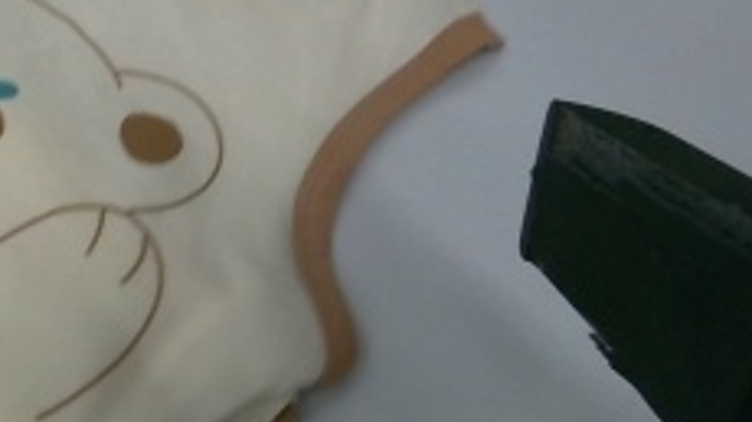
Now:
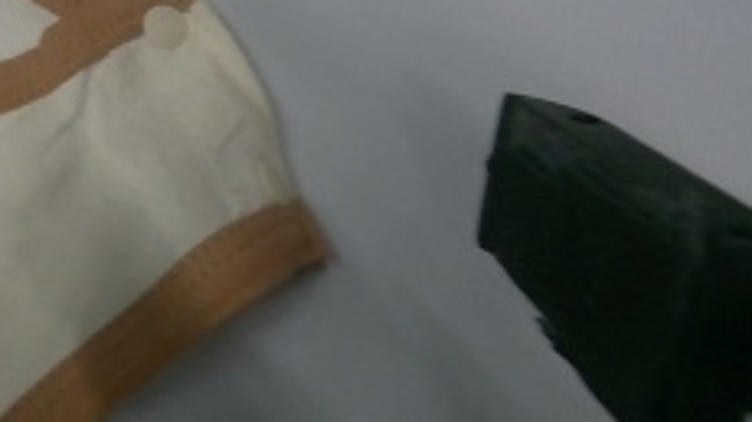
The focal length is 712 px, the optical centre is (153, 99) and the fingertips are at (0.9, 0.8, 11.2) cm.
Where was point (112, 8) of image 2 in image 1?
out of view
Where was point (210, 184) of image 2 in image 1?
[438, 11]
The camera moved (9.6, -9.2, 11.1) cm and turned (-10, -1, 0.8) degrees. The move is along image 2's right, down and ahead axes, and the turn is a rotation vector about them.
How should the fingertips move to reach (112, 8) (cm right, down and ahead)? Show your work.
Match in image 1: out of view, so can't triangulate
Depth ≈ 14.6 cm
Right of the camera = (x − centre x) × depth / focal length = (112 − 153) × 14.6 / 712 = -0.8 cm
Down from the camera = (y − centre y) × depth / focal length = (8 − 99) × 14.6 / 712 = -1.9 cm
Offset = (right, down, depth) − fingertips = (-0.8, -1.9, 14.6) − (0.9, 0.8, 11.2) = (-1.7, -2.7, 3.4) cm
Between the fingers? no
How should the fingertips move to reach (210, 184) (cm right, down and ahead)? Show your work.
Match in image 1: (438, 11)
Lens distortion: small
Without the rotation = (438, 11) rotated by (10, 1, -0.8) degrees = (462, -125)
Disparity in y = -125 − 184 = -309 px
Pixels from centre = -125 − 99 = -224 px
Depth = (focal length × move down − pixels from centre × move ahead) / disparity = (712 × (-9.2) − (-224) × 11.1) / (-309) = (-6550.4 − (-2486.4)) / (-309) = -4064 / (-309) = 13.2 cm
Right of the camera = (x − centre x) × depth / focal length = (210 − 153) × 13.2 / 712 = 1.1 cm
Down from the camera = (y − centre y) × depth / focal length = (184 − 99) × 13.2 / 712 = 1.6 cm
Offset = (right, down, depth) − fingertips = (1.1, 1.6, 13.2) − (0.9, 0.8, 11.2) = (0.2, 0.8, 2.0) cm
Between the fingers? no
